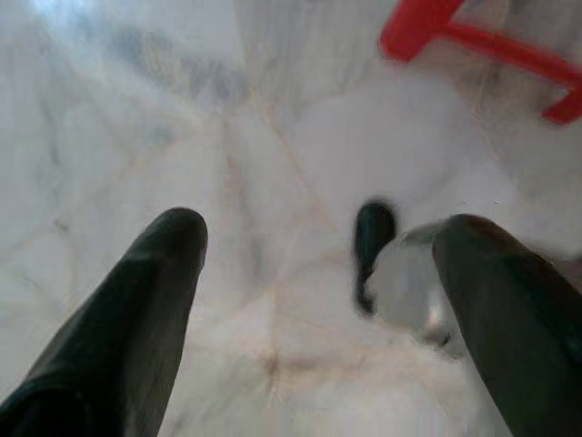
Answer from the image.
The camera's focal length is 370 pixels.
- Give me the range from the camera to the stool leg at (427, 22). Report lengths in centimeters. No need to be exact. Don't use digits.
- Forty-eight centimetres
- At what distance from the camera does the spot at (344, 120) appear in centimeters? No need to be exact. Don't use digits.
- Sixty-one centimetres
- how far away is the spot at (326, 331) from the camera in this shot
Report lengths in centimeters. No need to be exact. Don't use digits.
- Sixty-two centimetres
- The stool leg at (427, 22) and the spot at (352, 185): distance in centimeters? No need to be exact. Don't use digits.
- Twenty-five centimetres
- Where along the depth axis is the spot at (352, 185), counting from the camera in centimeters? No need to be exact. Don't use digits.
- Sixty centimetres
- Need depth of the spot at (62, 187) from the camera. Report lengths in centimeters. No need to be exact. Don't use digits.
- Sixty-five centimetres
